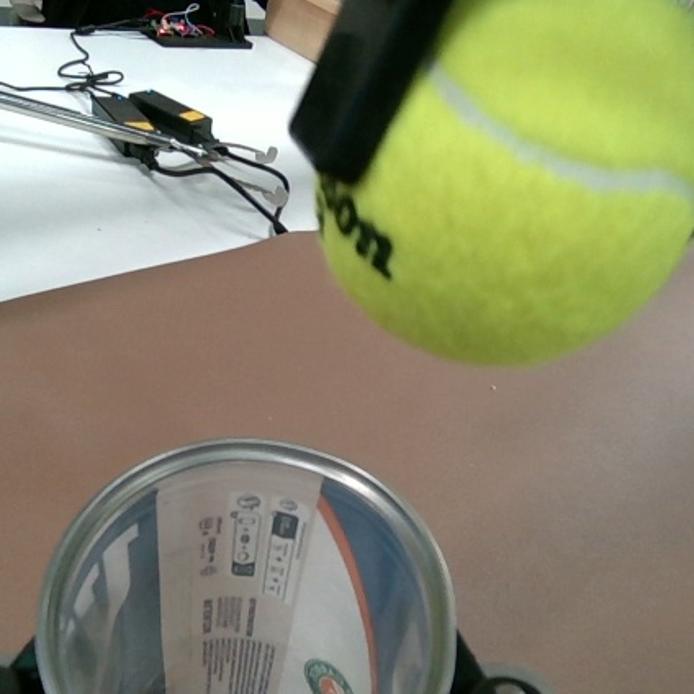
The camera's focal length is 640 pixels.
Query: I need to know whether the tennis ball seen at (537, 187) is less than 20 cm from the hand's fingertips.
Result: yep
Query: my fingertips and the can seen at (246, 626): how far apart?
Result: Roughly 0.9 cm.
